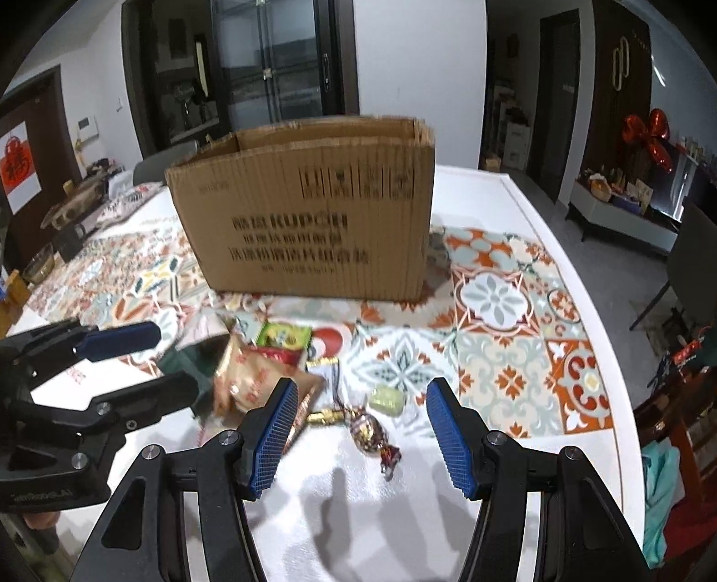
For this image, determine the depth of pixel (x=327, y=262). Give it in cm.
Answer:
About 24.5cm.
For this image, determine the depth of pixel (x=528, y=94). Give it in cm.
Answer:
About 230.0cm.
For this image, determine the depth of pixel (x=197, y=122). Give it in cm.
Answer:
About 238.9cm.
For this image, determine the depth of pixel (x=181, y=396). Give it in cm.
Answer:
About 10.4cm.
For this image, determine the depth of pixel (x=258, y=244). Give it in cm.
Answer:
About 24.1cm.
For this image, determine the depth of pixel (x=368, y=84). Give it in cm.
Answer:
About 106.3cm.
